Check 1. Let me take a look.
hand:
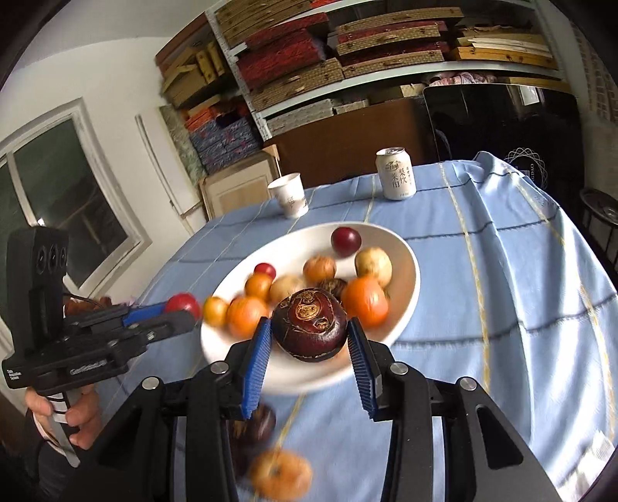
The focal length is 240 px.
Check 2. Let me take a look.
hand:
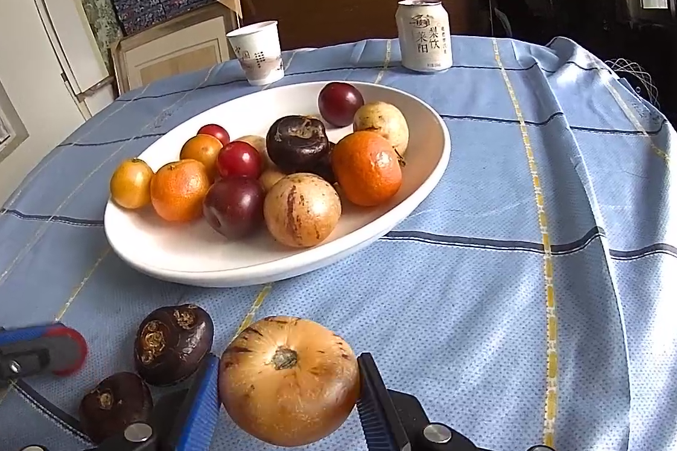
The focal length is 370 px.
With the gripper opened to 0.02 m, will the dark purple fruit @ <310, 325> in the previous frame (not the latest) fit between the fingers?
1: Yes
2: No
2
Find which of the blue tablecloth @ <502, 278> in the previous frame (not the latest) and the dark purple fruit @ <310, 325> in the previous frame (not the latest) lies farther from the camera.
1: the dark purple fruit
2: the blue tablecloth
2
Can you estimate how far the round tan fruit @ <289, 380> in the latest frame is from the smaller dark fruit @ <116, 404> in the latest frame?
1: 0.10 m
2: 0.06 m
1
